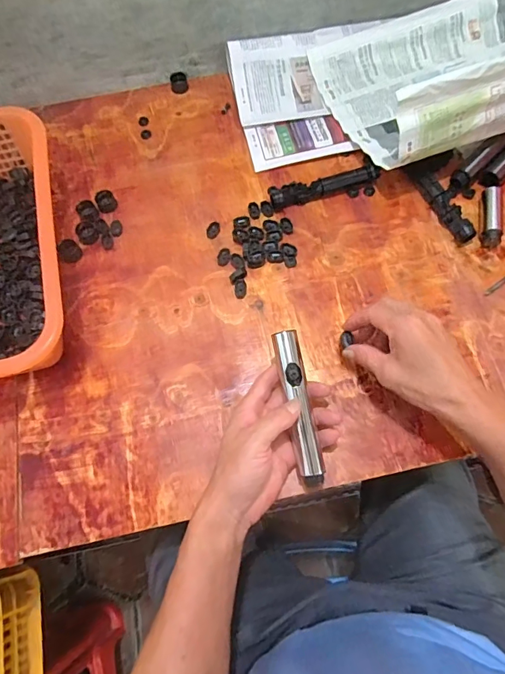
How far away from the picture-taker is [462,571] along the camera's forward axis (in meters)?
0.513

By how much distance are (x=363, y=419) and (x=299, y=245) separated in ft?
0.738

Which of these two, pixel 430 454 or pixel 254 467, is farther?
pixel 430 454

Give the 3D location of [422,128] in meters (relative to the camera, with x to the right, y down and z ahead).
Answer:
(0.190, -0.232, 0.482)

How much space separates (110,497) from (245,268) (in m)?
0.295

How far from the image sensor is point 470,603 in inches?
19.19

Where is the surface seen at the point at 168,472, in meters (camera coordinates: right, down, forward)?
(-0.088, 0.141, 0.449)

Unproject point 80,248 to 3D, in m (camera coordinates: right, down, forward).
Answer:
(-0.216, -0.112, 0.543)

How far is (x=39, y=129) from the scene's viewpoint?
0.504 meters

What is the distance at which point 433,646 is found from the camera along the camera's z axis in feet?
1.170

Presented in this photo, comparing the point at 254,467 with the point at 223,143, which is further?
the point at 223,143

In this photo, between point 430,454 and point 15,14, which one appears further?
point 15,14

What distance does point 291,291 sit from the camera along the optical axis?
0.516 meters

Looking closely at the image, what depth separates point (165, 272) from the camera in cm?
53.2

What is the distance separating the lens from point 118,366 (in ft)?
1.617

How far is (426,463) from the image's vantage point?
44.4 cm

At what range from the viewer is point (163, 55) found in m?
0.610

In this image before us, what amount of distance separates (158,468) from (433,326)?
30.6cm

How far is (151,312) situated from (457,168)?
0.426 meters

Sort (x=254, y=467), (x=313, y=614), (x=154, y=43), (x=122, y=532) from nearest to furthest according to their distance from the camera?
(x=254, y=467) → (x=122, y=532) → (x=313, y=614) → (x=154, y=43)

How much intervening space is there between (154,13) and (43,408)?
0.513m

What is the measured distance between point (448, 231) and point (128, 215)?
40.6 cm

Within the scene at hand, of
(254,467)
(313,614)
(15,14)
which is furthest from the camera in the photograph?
(15,14)
